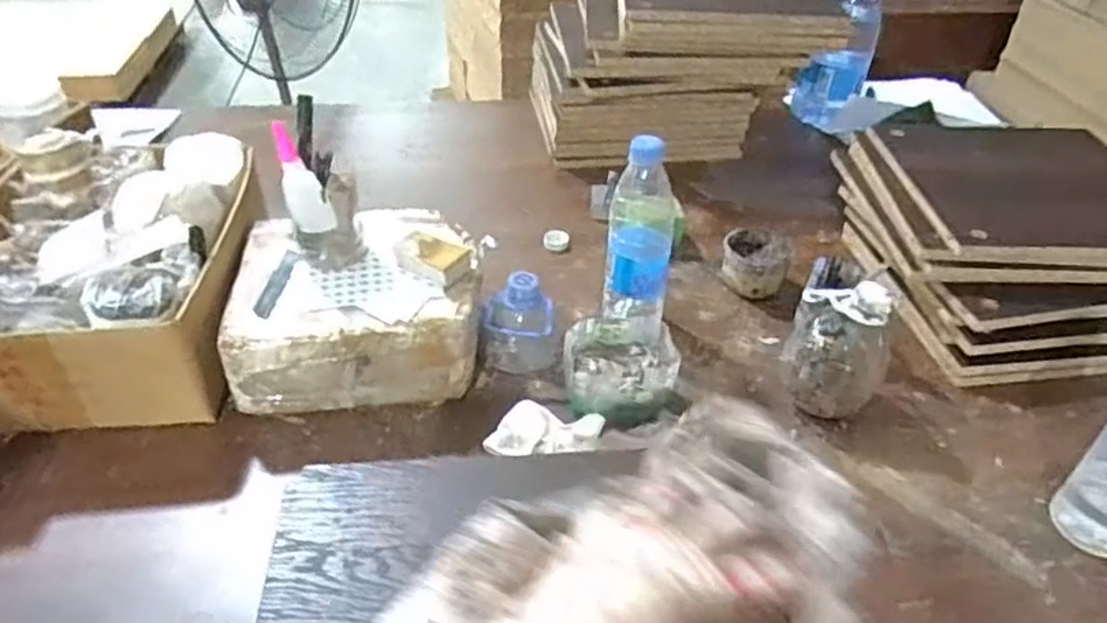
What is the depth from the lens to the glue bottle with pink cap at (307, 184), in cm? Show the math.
Edge pixels: (272, 121), (324, 233)
Actual span parallel to the image plane: about 11.1 cm
Span in the image = sqrt((324 - 272)^2 + (233 - 121)^2) = 123 px
Focal length: about 760 px
Depth = focal length * actual span / span in the image = 760 * 11.1 / 123 = 68.6 cm
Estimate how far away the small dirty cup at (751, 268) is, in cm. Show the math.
Edge pixels: (755, 227), (755, 300)
Actual span parallel to the image plane: about 8.5 cm
Span in the image = 300 - 227 = 73 px
Depth = focal length * actual span / span in the image = 760 * 8.5 / 73 = 88.5 cm
